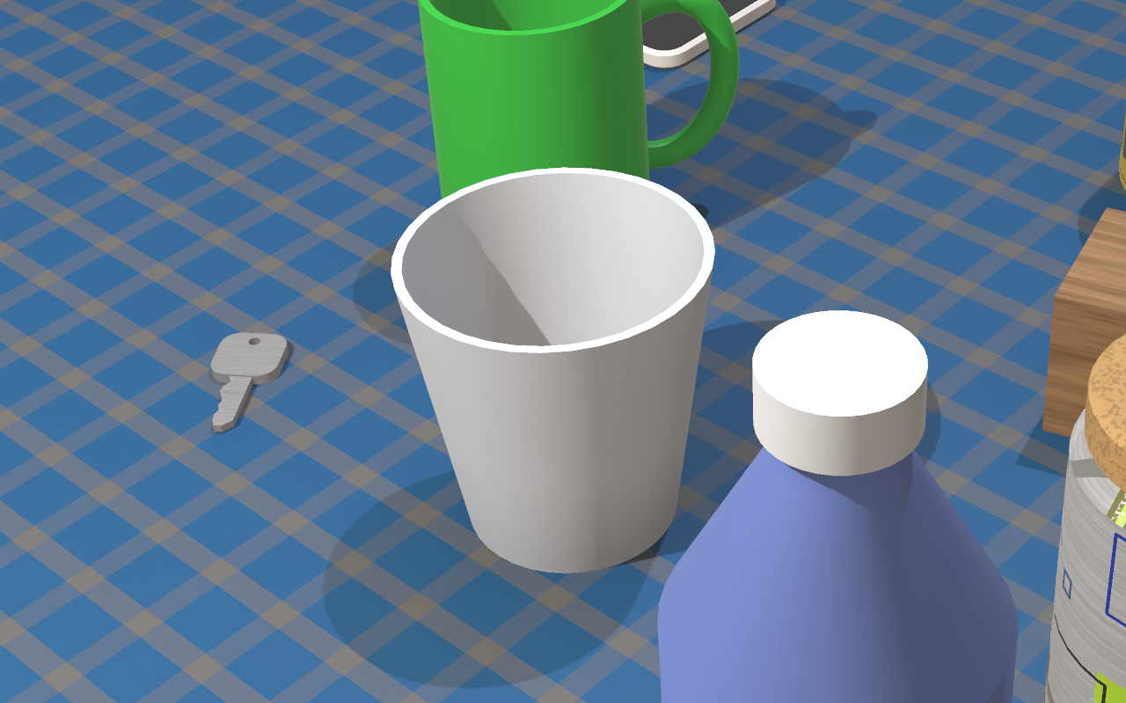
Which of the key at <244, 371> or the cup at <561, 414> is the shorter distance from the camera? The cup
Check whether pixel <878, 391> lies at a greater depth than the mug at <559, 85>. No
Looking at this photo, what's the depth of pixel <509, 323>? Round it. 25 inches
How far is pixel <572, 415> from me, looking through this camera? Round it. 23 inches
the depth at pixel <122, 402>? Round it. 28 inches
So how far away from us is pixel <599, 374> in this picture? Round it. 22 inches
